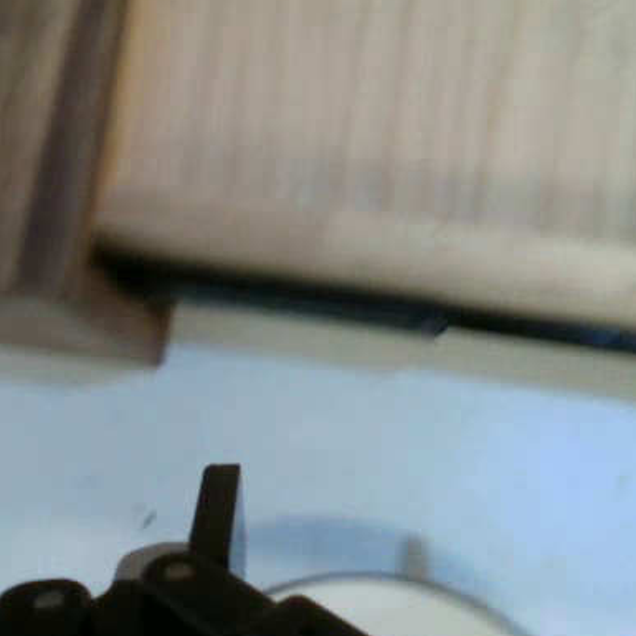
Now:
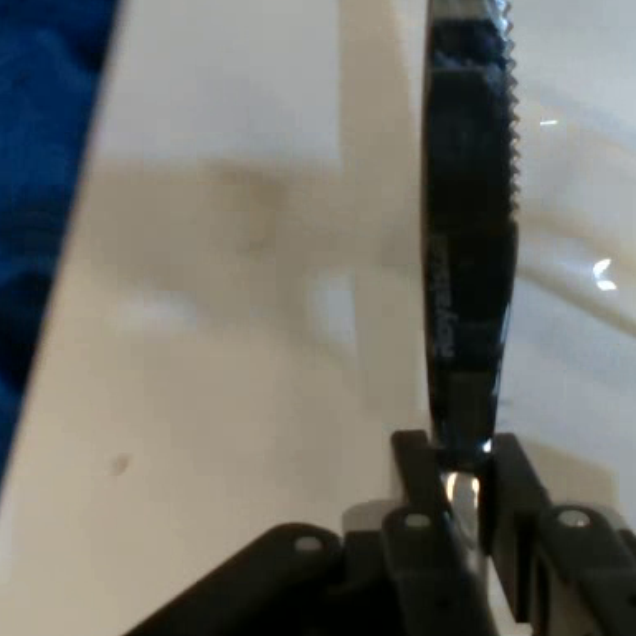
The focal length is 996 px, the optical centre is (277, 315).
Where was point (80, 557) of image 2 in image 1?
out of view
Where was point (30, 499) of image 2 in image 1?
out of view
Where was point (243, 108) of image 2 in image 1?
out of view
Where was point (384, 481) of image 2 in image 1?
out of view
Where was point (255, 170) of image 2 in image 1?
out of view
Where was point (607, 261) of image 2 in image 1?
out of view
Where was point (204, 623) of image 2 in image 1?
on the gripper
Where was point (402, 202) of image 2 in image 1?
out of view
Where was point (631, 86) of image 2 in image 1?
out of view
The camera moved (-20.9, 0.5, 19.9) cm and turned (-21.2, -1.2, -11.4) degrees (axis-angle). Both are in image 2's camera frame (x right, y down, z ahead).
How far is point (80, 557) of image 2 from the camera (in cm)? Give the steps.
Same point in image 1: out of view, so can't triangulate
Depth ≈ 24.6 cm
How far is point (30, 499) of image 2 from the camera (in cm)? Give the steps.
Same point in image 1: out of view, so can't triangulate
Depth ≈ 24.5 cm
